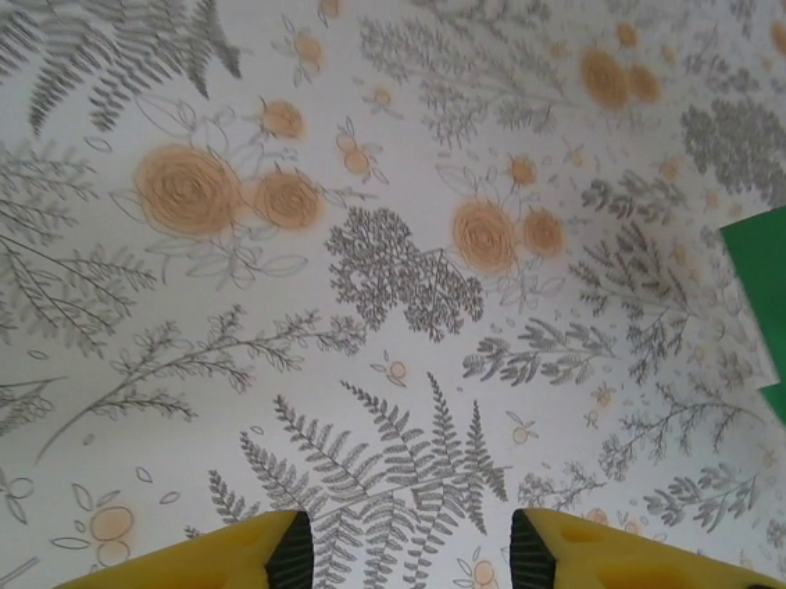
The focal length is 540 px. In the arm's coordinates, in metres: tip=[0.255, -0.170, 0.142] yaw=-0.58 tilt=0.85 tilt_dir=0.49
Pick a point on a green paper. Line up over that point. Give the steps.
Green paper: pixel (783, 250)
Spot straight below the gripper: (249, 507)
Gap right in the picture: about 0.228 m
Gap up in the picture: about 0.111 m
Picture right, in the arm's axes = (cos(yaw), sin(yaw)) = (cos(-0.58), sin(-0.58)) = (0.836, -0.548)
Picture up, in the arm's axes = (-sin(yaw), cos(yaw)) = (0.548, 0.836)
Move = gap right * picture right + gap up * picture up = 0.228 * (0.836, -0.548) + 0.111 * (0.548, 0.836) = (0.251, -0.032) m
New position = tip + move = (0.255, -0.170) + (0.251, -0.032) = (0.506, -0.202) m
Distance to move = sqrt(0.251^2 + (-0.032)^2) = 0.253 m
Lined up before the move (within 0.02 m)? 0.253 >= 0.02, so no
